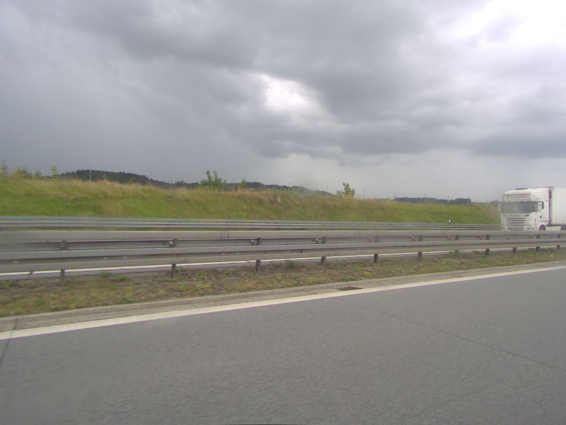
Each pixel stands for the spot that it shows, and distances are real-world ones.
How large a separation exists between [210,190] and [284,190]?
6992 mm

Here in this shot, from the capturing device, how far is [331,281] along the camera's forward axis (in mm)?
7821

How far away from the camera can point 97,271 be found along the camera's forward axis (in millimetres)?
6860

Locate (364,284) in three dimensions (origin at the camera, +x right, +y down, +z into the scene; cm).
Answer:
(175, 150, 760)

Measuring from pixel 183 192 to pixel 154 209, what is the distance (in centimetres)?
337

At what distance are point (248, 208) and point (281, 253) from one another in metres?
19.6

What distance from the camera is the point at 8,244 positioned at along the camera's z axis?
5.90 metres

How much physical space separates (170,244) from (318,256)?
15.7 ft

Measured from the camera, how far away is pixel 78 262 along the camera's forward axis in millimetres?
5888

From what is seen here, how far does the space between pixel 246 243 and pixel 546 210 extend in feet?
99.3

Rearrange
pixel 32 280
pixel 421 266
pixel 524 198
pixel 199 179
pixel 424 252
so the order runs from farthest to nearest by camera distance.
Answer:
1. pixel 199 179
2. pixel 524 198
3. pixel 424 252
4. pixel 421 266
5. pixel 32 280

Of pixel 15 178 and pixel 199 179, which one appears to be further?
pixel 199 179

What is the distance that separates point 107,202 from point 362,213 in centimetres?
2232

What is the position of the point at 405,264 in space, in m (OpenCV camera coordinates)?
(3.47, 1.41, 10.02)

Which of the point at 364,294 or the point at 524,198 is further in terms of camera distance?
the point at 524,198

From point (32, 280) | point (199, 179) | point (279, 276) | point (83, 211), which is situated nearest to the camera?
point (32, 280)

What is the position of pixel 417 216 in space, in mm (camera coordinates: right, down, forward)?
(14092, 379, 37407)

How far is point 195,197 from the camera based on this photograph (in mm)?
26318

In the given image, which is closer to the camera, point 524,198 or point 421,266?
point 421,266

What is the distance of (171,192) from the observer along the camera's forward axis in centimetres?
2556

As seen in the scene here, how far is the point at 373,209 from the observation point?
3491cm

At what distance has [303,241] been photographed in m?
9.26

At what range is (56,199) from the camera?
20.8 metres
